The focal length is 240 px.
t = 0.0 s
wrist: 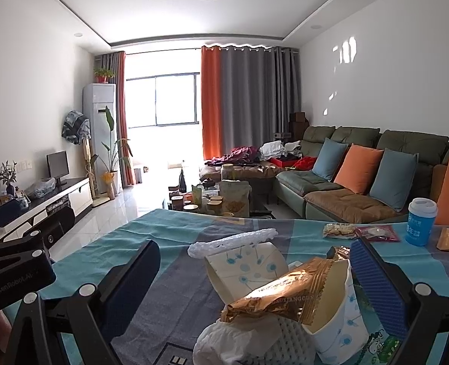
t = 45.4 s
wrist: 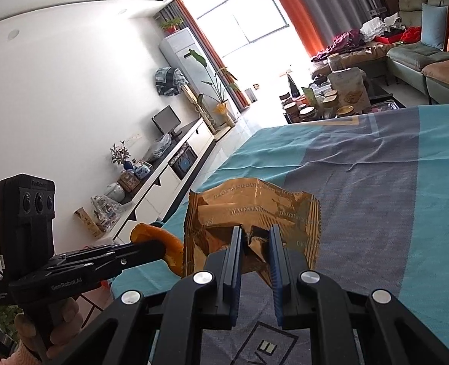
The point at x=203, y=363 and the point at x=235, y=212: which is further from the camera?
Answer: the point at x=203, y=363
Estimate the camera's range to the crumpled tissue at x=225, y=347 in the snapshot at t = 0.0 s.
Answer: 0.16 meters
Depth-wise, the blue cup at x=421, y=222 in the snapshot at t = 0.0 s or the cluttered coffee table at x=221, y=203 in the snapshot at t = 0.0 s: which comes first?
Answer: the blue cup
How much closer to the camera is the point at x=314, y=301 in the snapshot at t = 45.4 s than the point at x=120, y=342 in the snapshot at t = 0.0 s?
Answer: 0.12 meters
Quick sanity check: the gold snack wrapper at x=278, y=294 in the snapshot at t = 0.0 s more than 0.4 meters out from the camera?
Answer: no
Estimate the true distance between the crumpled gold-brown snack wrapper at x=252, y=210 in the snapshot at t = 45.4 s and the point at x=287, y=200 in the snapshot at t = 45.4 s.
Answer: 0.03 meters
